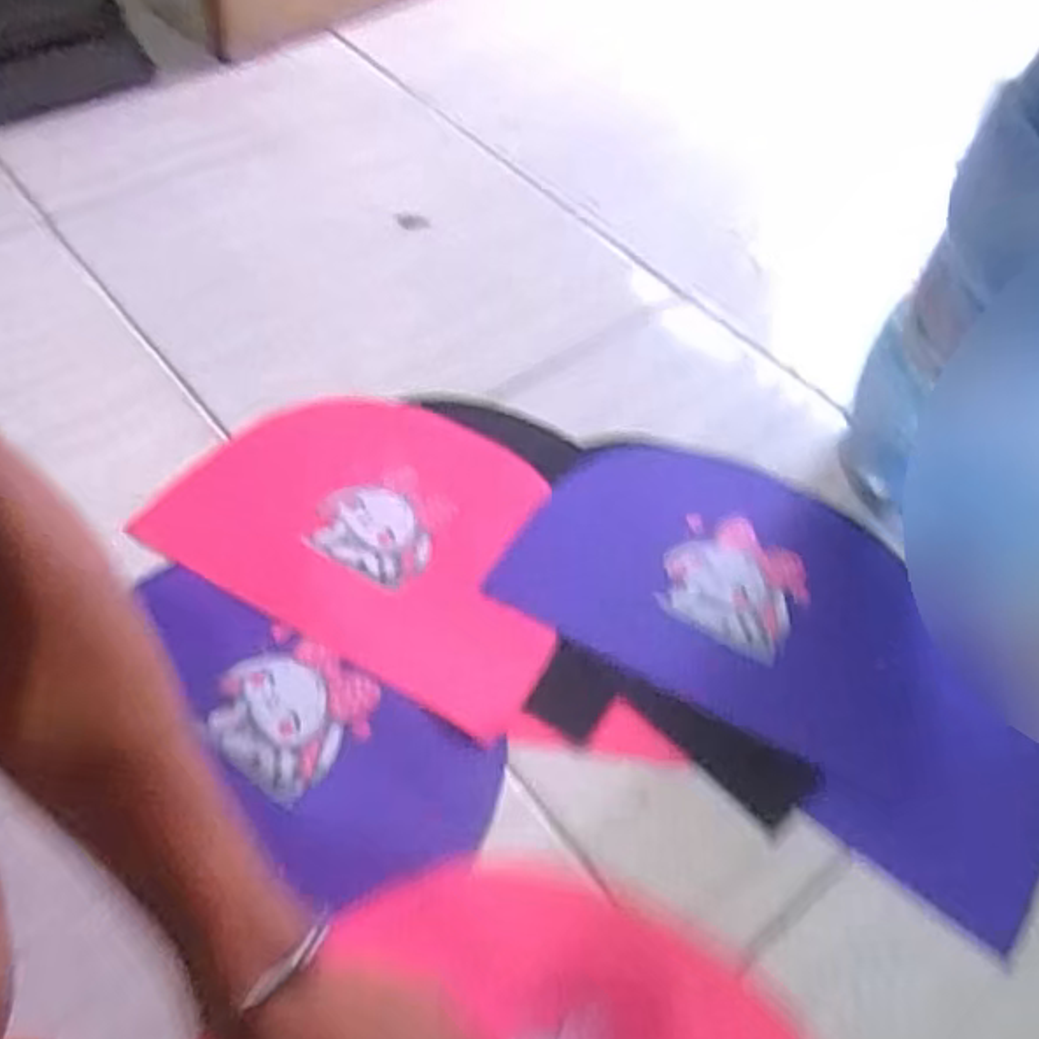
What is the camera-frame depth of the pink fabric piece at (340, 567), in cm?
68.9
